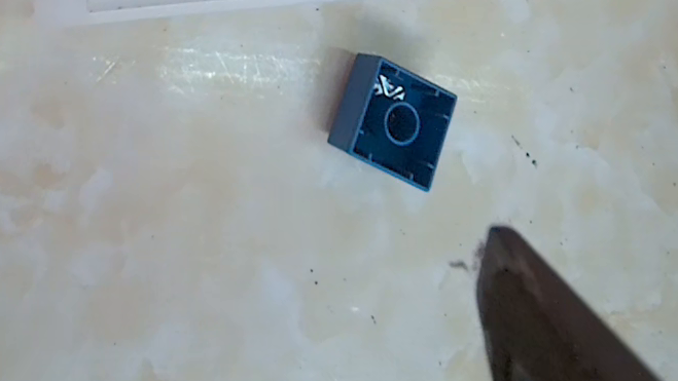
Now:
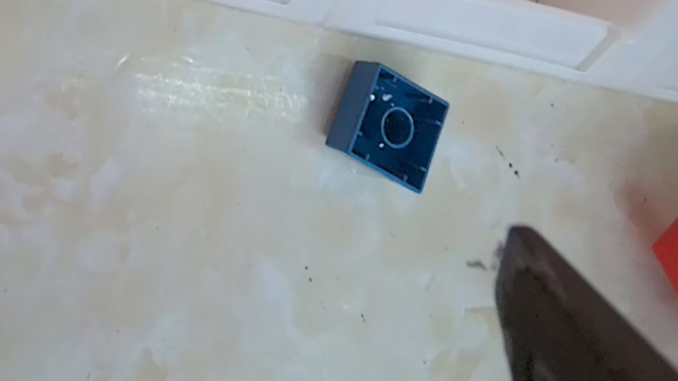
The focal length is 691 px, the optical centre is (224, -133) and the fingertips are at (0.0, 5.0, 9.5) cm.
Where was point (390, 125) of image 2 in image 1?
[395, 121]
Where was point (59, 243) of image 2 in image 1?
[50, 256]
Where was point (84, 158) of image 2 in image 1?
[73, 168]
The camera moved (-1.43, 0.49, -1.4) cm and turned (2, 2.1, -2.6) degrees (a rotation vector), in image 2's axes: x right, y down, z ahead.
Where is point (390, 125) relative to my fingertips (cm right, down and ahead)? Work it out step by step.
Match in image 1: (395, 121)
Lens distortion: small
With the camera's turn undone = (395, 121) rotated by (-2, -2.1, 2.6) degrees = (358, 154)
Parallax in x = 358 − 390 = -32 px
Pixels from centre = 358 − 224 = 134 px
Depth = (focal length × move right − pixels from centre × move ahead) / parallax = (691 × (-1.43) − 134 × (-1.4)) / (-32) = (-988.13 − (-187.6)) / (-32) = -800.53 / (-32) = 25.0 cm
Right of the camera ≈ 6.0 cm
Down from the camera ≈ 8.8 cm
From the fingertips = (right, down, depth) − fingertips = (6.0, 8.8, 25.0) − (0.0, 5.0, 9.5) = (6.0, 3.8, 15.5) cm
Between the fingers? no
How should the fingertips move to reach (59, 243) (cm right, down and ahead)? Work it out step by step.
Match in image 1: (50, 256)
Lens distortion: small
With the camera's turn undone = (50, 256) rotated by (-2, -2.1, 2.6) degrees = (0, 284)
Parallax in x = 0 − 59 = -59 px
Pixels from centre = 0 − 224 = -224 px
Depth = (focal length × move right − pixels from centre × move ahead) / parallax = (691 × (-1.43) − (-224) × (-1.4)) / (-59) = (-988.13 − 313.6) / (-59) = -1301.73 / (-59) = 22.1 cm
Right of the camera ≈ -5.3 cm
Down from the camera ≈ 11.3 cm
From the fingertips = (right, down, depth) − fingertips = (-5.3, 11.3, 22.1) − (0.0, 5.0, 9.5) = (-5.3, 6.3, 12.6) cm
Between the fingers? no
